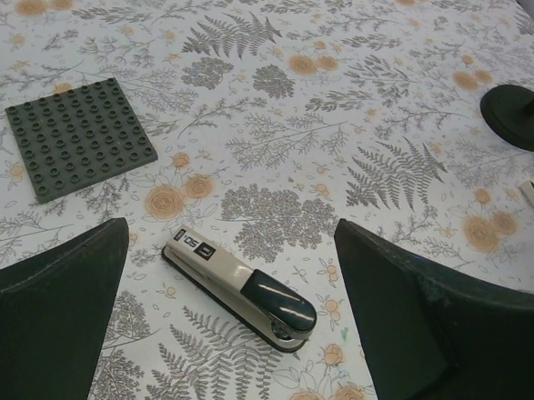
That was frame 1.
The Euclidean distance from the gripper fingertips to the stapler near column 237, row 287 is 159 millimeters.
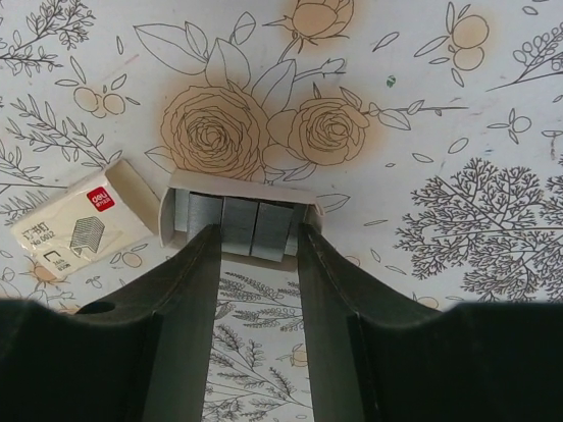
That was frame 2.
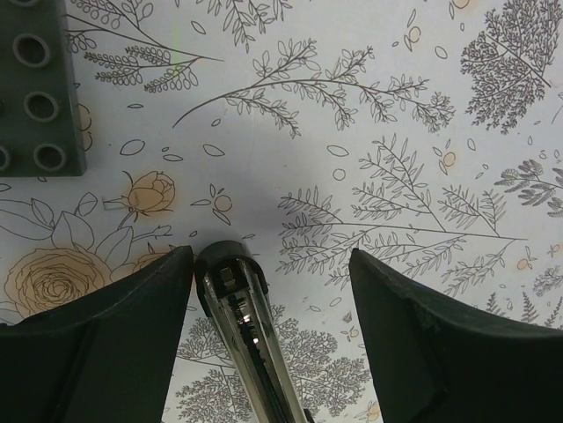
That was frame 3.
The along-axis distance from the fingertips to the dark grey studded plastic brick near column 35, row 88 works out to 17 millimeters.
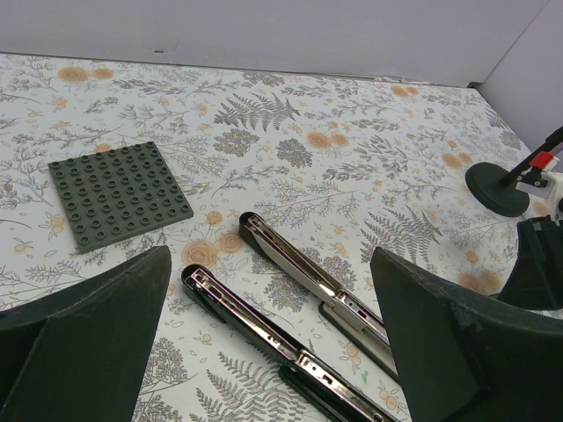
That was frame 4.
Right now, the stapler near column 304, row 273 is 239 millimeters from the gripper tips.
